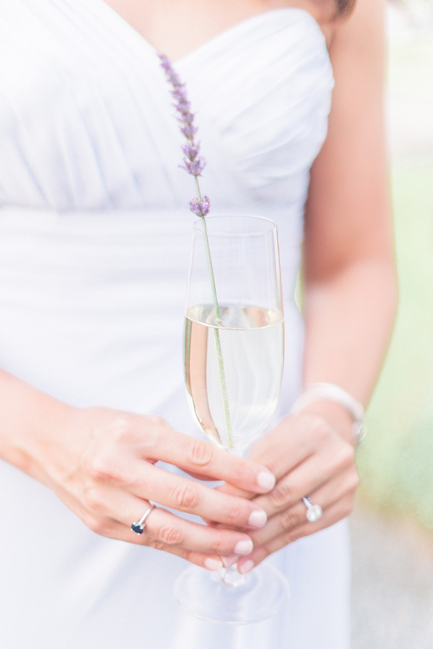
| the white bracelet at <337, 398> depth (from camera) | 0.658 meters |
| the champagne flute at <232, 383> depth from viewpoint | 0.538 meters |
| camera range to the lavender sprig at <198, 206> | 0.484 meters |
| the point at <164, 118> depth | 0.631 meters |
